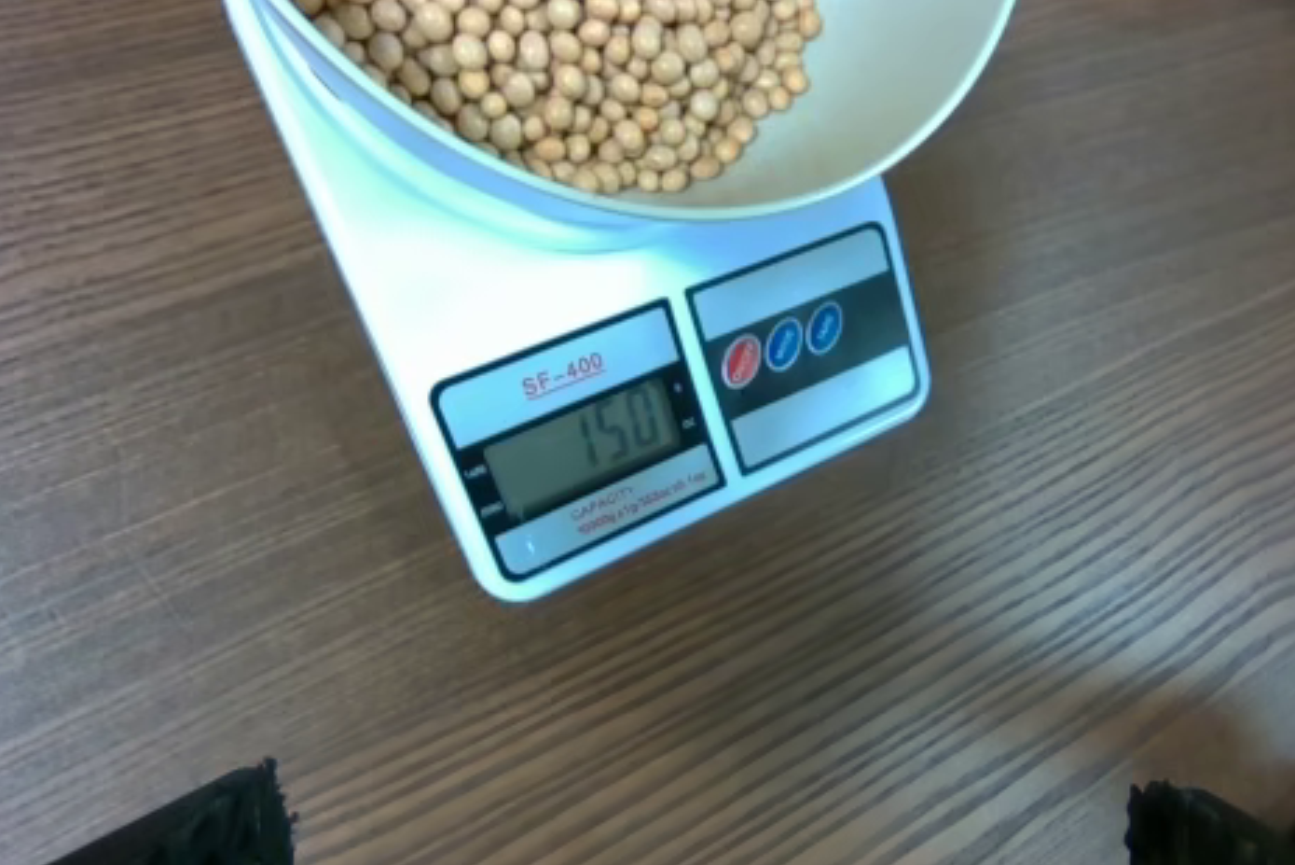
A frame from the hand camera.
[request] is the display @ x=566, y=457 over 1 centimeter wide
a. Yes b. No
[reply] a
